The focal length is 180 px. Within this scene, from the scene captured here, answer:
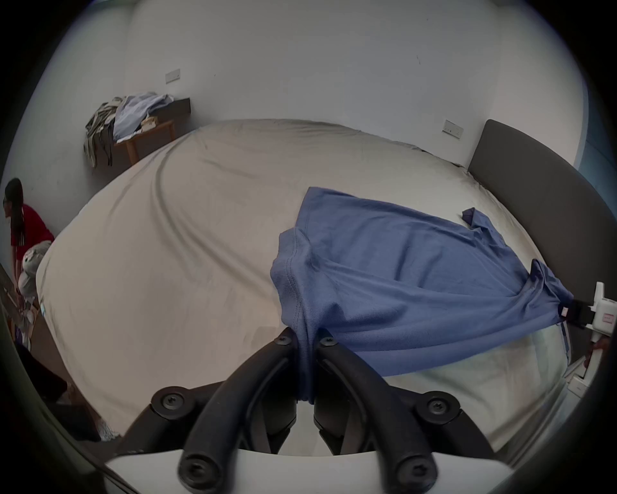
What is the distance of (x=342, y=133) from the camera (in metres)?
0.889

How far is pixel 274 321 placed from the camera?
0.192 meters

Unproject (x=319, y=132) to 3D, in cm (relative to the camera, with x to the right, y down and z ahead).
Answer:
(5.6, -61.4, 84.3)

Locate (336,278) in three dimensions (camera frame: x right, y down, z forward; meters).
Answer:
(0.032, 0.035, 0.209)

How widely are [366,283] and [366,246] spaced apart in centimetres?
7.8

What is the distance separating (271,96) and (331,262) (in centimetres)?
128.3

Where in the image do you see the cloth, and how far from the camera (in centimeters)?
(384, 274), 22.7 centimeters

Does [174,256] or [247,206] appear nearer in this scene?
[174,256]

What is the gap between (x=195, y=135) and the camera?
743 mm

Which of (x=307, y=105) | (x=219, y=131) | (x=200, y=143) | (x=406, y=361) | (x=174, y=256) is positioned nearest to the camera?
(x=406, y=361)

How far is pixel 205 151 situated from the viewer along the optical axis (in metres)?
0.539

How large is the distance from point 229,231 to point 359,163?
47.9 cm

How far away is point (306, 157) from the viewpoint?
0.536 m

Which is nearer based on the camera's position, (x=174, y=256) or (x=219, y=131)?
(x=174, y=256)

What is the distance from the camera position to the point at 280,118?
3.437 ft

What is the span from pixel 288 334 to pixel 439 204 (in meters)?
0.567

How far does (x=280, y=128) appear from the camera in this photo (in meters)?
0.831

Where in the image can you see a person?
(22, 226)

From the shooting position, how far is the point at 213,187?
365 millimetres
